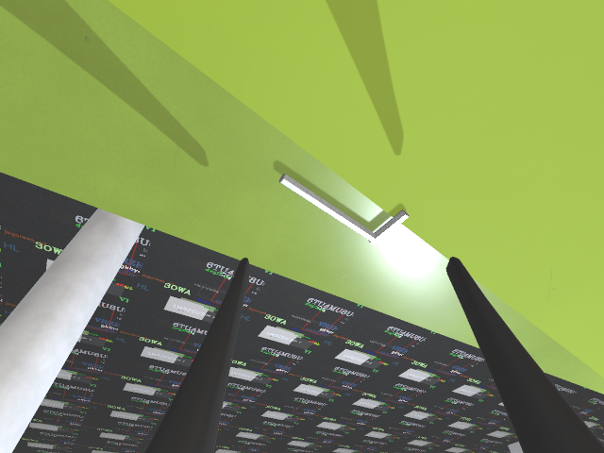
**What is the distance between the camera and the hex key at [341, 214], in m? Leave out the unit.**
0.116

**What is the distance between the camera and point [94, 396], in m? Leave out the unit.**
1.644

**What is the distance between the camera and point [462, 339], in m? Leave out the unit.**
0.182

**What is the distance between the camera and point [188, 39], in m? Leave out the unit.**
0.081

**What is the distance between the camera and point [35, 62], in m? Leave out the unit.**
0.085

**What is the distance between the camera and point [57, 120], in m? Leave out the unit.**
0.095

